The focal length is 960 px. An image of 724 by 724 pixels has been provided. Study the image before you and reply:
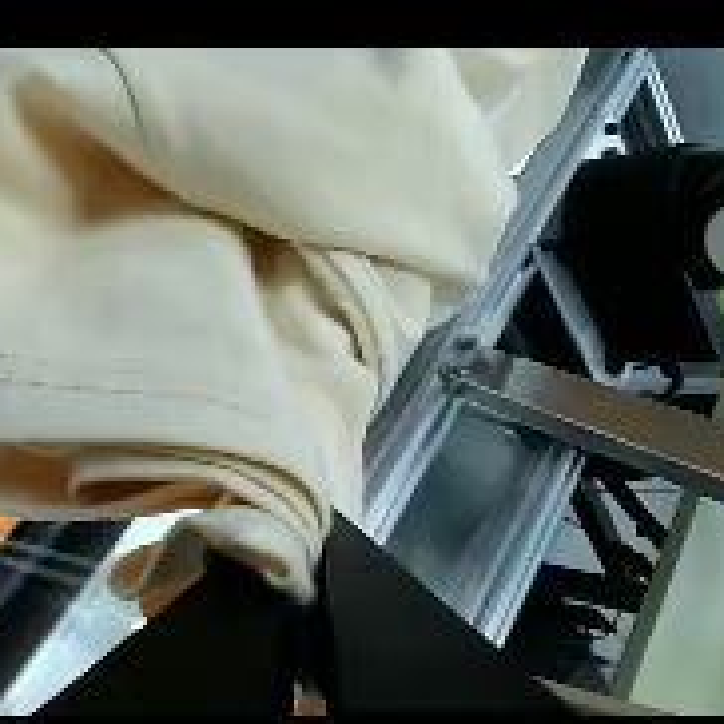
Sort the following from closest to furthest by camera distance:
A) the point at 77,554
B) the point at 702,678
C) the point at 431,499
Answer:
the point at 77,554 → the point at 431,499 → the point at 702,678

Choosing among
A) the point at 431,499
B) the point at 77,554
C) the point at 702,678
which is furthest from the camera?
the point at 702,678

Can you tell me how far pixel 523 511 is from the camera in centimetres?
60.7

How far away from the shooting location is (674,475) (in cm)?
41.6

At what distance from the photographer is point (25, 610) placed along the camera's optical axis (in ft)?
1.125

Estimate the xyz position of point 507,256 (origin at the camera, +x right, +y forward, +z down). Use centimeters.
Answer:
(8.9, 59.9, -6.5)

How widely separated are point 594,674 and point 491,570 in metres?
0.151

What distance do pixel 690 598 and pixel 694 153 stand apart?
0.335m

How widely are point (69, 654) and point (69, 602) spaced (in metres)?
0.020

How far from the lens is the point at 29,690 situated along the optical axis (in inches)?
13.53

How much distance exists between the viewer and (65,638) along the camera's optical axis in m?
0.356

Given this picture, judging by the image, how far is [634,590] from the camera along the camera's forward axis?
69.6 centimetres

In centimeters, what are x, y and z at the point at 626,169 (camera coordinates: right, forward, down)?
(16.8, 62.6, -12.3)

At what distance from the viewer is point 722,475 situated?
1.297 ft

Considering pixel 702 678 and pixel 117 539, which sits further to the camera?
pixel 702 678

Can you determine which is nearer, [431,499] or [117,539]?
[117,539]

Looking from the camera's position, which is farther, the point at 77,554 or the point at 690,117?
the point at 690,117

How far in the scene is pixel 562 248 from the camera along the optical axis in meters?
0.631

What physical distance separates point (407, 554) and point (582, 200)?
27.2cm

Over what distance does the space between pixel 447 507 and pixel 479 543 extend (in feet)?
0.141

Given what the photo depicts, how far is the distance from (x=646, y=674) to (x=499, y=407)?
28.8cm

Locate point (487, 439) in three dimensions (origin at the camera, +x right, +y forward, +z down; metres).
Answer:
(0.075, 0.575, 0.046)

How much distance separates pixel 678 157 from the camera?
0.604m
